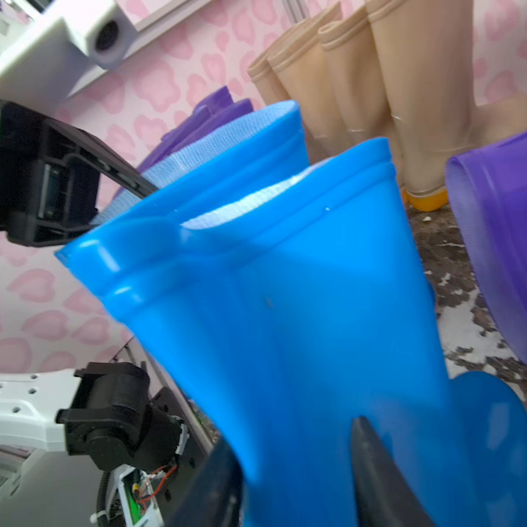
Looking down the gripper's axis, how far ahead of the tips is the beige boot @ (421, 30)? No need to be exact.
about 32cm
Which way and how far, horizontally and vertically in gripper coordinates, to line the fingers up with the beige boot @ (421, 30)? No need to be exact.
13cm to the right, 16cm up
